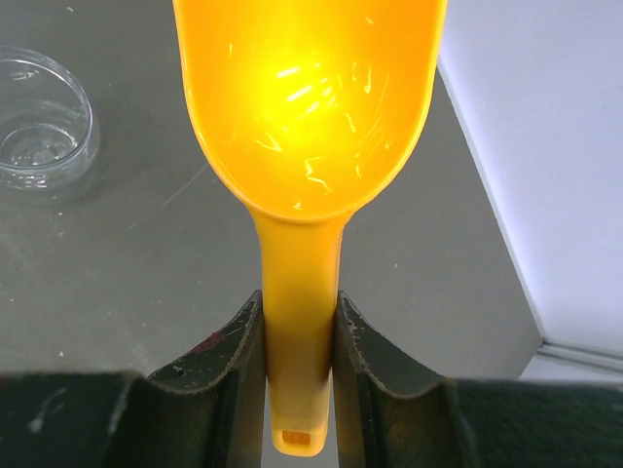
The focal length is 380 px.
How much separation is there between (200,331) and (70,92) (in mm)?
233

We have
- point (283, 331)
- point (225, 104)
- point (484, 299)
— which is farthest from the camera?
point (484, 299)

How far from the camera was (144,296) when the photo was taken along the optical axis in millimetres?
335

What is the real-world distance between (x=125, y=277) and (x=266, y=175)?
0.279 meters

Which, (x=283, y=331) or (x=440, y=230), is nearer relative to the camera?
(x=283, y=331)

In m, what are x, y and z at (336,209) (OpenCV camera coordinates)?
(0.006, -0.007, 0.096)

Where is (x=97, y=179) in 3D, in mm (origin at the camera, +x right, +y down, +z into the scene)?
(-180, -48, 319)

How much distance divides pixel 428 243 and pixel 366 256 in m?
0.113

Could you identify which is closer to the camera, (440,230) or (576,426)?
(576,426)

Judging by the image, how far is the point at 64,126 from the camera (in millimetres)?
307

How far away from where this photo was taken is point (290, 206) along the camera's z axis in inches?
3.82

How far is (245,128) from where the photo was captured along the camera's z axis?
0.097 meters

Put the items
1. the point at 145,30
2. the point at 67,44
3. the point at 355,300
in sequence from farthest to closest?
the point at 355,300 > the point at 145,30 > the point at 67,44

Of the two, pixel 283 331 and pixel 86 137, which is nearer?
pixel 283 331

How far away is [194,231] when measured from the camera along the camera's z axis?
360mm

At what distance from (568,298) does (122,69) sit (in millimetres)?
722

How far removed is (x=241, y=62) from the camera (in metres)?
0.094

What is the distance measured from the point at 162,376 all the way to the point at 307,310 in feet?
0.165

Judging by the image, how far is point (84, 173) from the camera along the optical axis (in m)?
0.314

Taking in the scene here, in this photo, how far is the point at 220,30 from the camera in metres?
0.091

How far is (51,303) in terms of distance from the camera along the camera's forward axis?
0.982 feet

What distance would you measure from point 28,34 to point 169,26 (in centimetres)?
11.2

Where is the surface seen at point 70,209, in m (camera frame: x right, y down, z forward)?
(-0.196, -0.023, 0.308)
